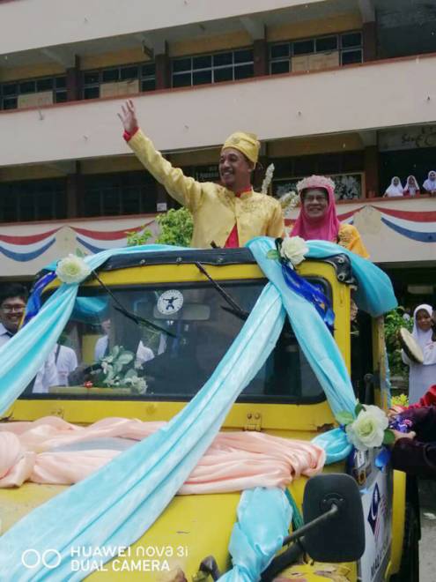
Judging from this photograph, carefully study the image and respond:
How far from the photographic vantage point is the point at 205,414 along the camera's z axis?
2486 mm

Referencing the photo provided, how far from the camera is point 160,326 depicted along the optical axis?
10.4 ft

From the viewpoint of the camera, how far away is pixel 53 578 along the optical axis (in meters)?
1.66

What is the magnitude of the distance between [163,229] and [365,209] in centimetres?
465

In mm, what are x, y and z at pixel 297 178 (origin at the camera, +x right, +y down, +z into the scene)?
(1959, -2776, 18516)

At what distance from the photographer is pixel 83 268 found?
3.27 metres

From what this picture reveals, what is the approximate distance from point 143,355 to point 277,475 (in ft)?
3.36

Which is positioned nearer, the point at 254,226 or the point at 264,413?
the point at 264,413

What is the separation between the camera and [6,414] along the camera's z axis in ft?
10.5

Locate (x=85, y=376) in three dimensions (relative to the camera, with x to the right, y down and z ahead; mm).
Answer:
(-568, 365, 3221)

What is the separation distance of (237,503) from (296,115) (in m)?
15.3

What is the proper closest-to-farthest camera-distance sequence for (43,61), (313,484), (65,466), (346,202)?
(313,484)
(65,466)
(346,202)
(43,61)

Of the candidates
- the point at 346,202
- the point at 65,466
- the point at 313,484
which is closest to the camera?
the point at 313,484

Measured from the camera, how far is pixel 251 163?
4.11m

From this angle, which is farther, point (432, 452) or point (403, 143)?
point (403, 143)

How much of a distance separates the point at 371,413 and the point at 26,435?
1247mm

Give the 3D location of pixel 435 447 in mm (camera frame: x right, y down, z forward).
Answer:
(853, 613, 2938)

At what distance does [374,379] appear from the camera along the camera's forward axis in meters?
3.59

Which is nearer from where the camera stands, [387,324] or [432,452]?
[432,452]

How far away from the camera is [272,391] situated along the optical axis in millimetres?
2914

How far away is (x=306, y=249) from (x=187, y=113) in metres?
15.1

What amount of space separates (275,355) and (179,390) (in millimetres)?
405

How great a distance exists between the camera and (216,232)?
414 cm
